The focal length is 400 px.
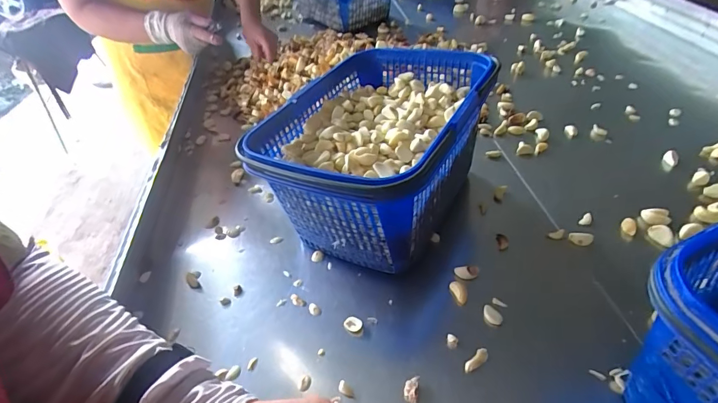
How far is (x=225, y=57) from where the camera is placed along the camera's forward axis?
1075mm

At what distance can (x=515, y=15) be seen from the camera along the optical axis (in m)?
1.107

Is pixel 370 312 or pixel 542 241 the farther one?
pixel 542 241

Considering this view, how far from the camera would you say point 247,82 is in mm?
953

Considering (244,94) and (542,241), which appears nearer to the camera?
(542,241)

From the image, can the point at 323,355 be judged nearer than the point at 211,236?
Yes

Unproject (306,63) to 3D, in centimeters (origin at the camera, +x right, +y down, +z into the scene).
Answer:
(-11.3, -29.6, 86.4)

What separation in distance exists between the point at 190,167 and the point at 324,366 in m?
0.529

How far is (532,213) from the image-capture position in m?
0.573

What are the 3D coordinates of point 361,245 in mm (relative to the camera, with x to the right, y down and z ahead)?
(3, 53, 483)

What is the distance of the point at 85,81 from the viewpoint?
2272 mm

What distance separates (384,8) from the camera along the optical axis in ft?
3.717

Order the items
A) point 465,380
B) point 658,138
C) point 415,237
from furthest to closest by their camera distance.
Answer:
1. point 658,138
2. point 415,237
3. point 465,380

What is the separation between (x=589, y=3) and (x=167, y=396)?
134.7 centimetres

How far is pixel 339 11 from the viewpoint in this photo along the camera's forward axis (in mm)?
1116

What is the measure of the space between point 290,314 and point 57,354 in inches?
9.91

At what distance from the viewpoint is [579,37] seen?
97.1 cm

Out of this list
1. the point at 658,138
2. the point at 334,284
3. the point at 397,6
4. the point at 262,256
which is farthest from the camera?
the point at 397,6

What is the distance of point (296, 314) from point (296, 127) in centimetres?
24.8

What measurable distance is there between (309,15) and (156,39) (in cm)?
51.1

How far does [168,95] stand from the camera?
1126mm

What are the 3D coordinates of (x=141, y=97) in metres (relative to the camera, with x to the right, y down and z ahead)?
(-0.611, -0.292, 1.131)

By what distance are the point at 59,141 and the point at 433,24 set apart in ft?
7.271
